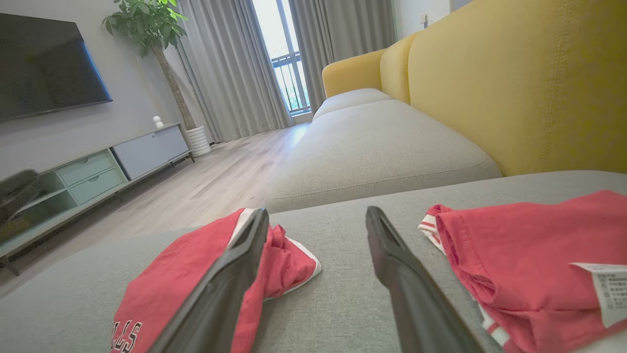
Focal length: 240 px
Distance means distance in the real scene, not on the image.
point-to-point distance the point at (306, 278)–the point at (241, 118) = 3.87 m
the point at (377, 67) observed depth = 2.38 m
range to the point at (114, 28) = 2.47 m
viewer distance to the point at (241, 118) = 3.72 m
larger camera distance the point at (398, 132) or the point at (221, 141) = the point at (221, 141)
